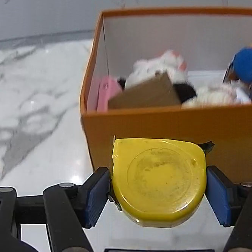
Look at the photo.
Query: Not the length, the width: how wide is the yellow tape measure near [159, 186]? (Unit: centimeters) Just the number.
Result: 4.3
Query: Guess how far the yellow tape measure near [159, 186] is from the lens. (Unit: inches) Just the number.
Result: 4.7
